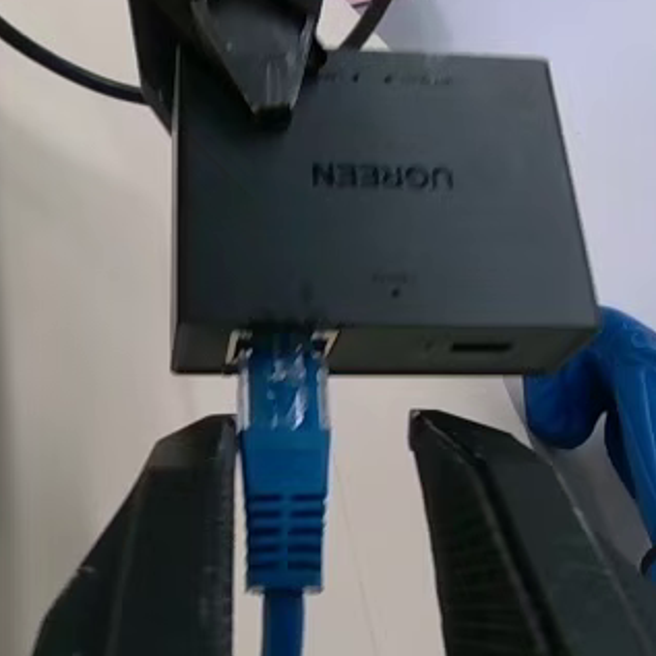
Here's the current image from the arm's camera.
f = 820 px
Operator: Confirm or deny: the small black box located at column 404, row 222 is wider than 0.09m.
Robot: no
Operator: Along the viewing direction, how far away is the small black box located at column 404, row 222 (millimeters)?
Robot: The camera is 114mm from the small black box located at column 404, row 222.
